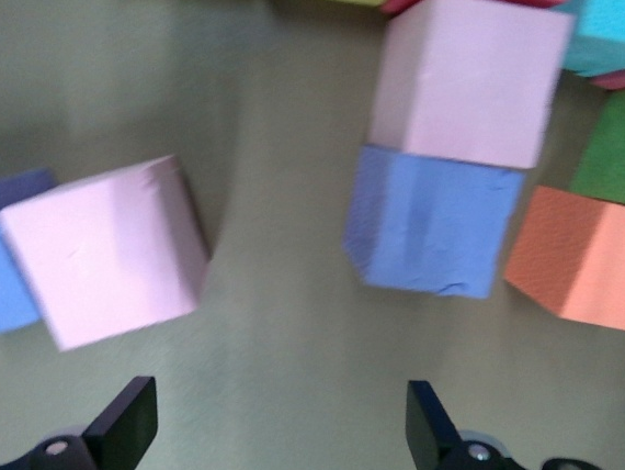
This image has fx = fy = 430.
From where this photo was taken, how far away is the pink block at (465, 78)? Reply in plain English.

Roughly 172 millimetres.

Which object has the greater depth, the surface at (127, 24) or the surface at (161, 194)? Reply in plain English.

Looks like the surface at (127, 24).

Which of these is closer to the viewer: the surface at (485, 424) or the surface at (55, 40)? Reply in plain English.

The surface at (55, 40), by the look of it.

